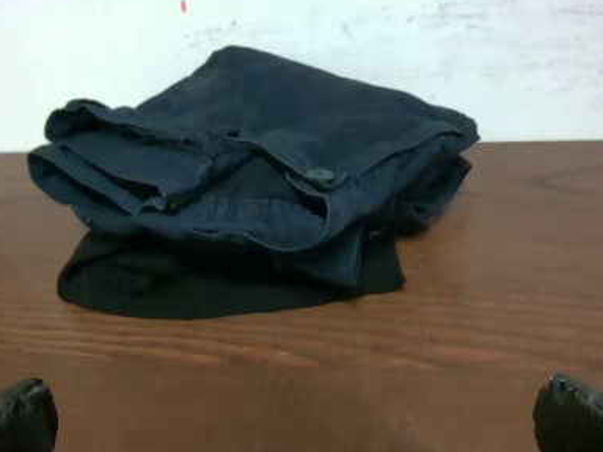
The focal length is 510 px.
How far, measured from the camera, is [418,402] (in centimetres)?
29.5

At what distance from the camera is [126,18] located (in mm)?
561

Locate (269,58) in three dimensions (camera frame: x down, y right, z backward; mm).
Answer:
(-169, -33, -514)

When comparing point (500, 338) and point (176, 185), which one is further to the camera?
point (500, 338)

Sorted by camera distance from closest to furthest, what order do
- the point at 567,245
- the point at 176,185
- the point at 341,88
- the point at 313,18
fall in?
the point at 176,185 → the point at 567,245 → the point at 341,88 → the point at 313,18

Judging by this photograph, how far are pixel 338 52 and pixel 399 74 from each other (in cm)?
7.3

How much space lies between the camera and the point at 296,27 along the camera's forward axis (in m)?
0.553

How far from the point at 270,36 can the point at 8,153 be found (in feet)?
1.249

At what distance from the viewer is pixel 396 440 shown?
275mm

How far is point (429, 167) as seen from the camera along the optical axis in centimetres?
38.1

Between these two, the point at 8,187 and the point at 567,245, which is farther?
the point at 8,187

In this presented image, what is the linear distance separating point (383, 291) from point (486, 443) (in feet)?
0.435

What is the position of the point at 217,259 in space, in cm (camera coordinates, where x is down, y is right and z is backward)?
(2.5, -6.3, -38.5)

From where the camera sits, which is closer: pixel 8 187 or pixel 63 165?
pixel 63 165

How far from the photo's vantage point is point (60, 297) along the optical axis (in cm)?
38.4

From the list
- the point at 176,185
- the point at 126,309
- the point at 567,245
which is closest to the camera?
the point at 176,185

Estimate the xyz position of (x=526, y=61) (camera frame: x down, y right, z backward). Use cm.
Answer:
(-17.8, 24.4, -55.1)

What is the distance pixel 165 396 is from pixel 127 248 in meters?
0.121

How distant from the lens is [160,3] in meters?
0.550

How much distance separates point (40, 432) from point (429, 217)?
0.368 meters

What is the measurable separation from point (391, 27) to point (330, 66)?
77mm

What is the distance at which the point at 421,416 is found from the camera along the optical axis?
287 millimetres

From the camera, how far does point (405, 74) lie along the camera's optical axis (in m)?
0.571
